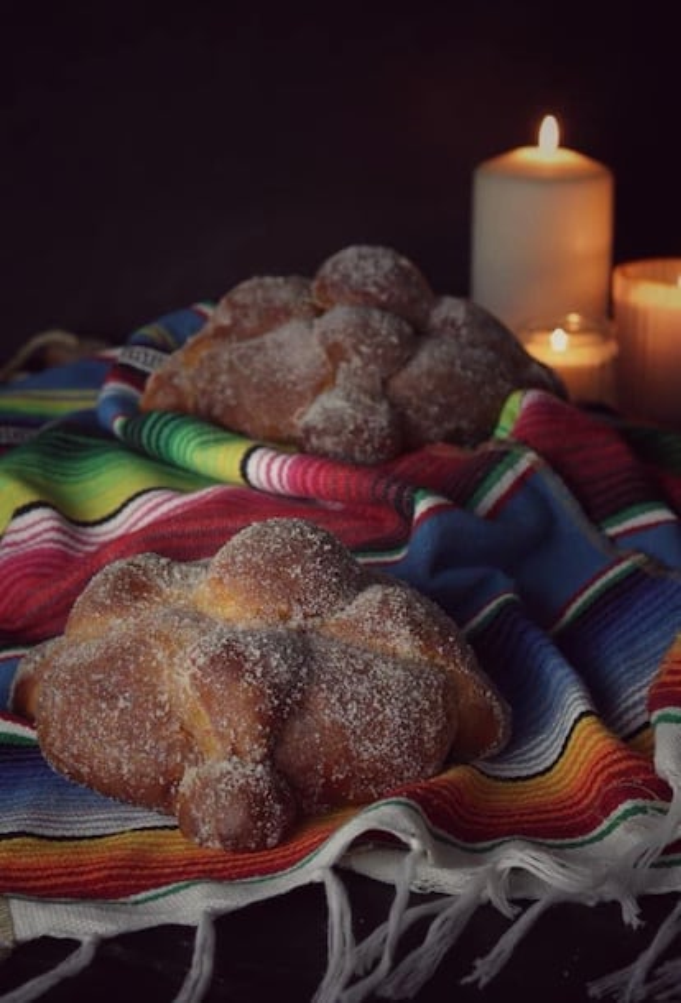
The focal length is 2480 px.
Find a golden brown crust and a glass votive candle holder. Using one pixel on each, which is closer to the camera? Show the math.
Golden brown crust: pixel (254, 686), depth ≈ 85.1 cm
Glass votive candle holder: pixel (576, 354), depth ≈ 122.8 cm
Depths: 85.1 < 122.8
Closer: golden brown crust
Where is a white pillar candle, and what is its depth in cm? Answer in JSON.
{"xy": [542, 232], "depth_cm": 131.9}
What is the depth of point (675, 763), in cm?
88.1
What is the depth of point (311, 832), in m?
0.86
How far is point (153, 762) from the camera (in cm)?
86.0
